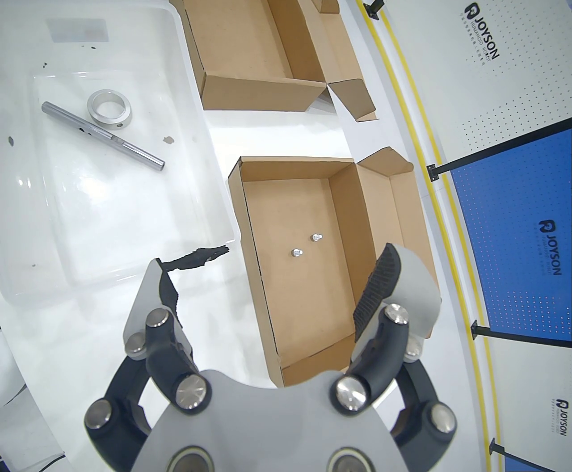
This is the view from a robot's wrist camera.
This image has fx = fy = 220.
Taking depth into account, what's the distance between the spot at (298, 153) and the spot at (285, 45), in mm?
228 millimetres
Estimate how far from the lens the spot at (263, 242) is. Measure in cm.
35 centimetres
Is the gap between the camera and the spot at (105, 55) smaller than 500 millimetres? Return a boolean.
True
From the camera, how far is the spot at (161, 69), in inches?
12 inches
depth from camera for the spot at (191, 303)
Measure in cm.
29 centimetres
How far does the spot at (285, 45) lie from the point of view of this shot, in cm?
41 centimetres
